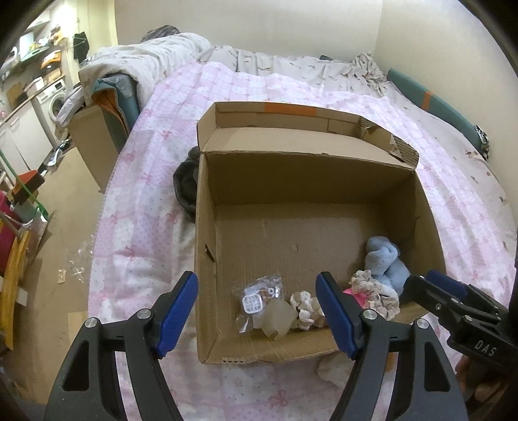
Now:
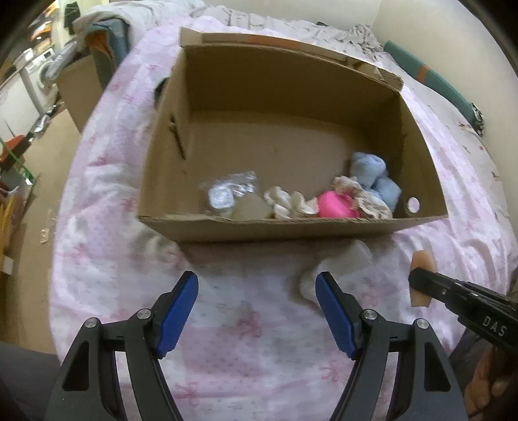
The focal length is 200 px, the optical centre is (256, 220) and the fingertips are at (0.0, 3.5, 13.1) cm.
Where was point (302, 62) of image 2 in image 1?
[321, 160]
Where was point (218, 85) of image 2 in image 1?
[240, 185]
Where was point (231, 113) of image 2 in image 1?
[253, 207]
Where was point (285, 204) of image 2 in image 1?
[307, 307]
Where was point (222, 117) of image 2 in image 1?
[245, 212]
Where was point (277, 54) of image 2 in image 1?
[297, 156]
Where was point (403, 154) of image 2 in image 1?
[415, 236]
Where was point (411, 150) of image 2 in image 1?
[422, 231]
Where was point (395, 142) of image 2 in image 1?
[408, 223]
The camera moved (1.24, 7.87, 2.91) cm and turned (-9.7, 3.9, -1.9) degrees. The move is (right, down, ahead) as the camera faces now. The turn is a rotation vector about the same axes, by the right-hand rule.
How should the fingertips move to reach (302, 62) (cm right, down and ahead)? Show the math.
Match in image 1: (321, 160)
Lens distortion: too large to triangulate
Depth by eye ≈ 16.5 cm
Right of the camera ≈ 5.1 cm
Down from the camera ≈ -17.3 cm
Offset = (right, down, depth) - fingertips = (5.1, -17.3, 16.5) - (0.0, 3.5, 13.1) = (5.1, -20.8, 3.4) cm
Would the fingertips close on that exact spot? no
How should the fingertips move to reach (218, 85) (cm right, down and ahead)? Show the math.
Match in image 1: (240, 185)
Lens distortion: too large to triangulate
Depth by eye ≈ 19.3 cm
Right of the camera ≈ -4.5 cm
Down from the camera ≈ -15.9 cm
Offset = (right, down, depth) - fingertips = (-4.5, -15.9, 19.3) - (0.0, 3.5, 13.1) = (-4.5, -19.4, 6.2) cm
Would the fingertips close on that exact spot? no
